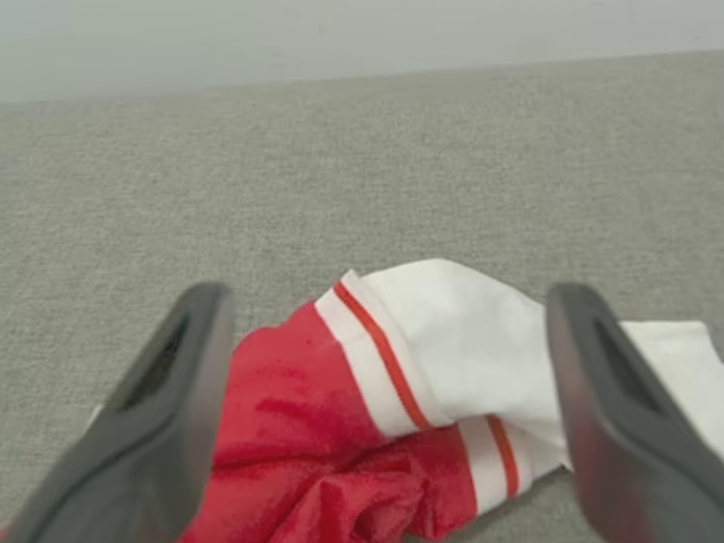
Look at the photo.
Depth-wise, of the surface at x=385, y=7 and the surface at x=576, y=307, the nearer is the surface at x=576, y=307.
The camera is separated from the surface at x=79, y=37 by 61.7 cm.
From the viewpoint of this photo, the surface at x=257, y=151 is 39.0 cm away.
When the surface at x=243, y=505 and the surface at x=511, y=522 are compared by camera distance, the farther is the surface at x=511, y=522.
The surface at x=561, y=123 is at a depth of 38.0 cm.
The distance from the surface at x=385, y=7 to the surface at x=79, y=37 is 24.0 cm.
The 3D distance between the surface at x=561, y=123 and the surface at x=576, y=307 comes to 29.9 cm.
